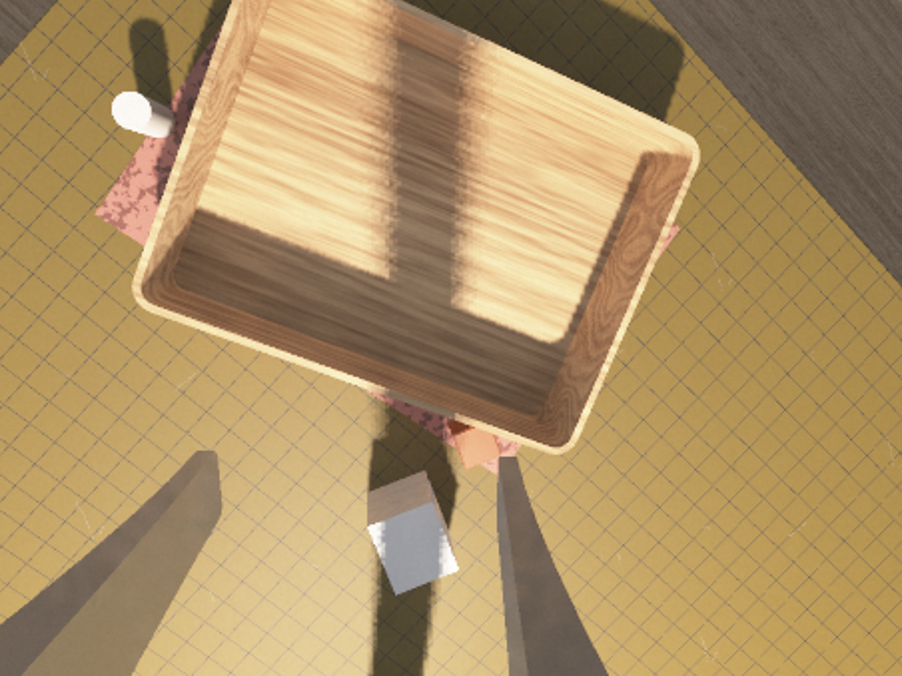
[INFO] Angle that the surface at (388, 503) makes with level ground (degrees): 90
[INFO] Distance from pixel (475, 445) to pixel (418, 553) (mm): 89
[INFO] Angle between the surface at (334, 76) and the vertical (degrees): 90
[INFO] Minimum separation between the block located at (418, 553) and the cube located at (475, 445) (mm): 31
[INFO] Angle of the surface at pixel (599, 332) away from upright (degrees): 0
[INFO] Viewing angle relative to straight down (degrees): 14
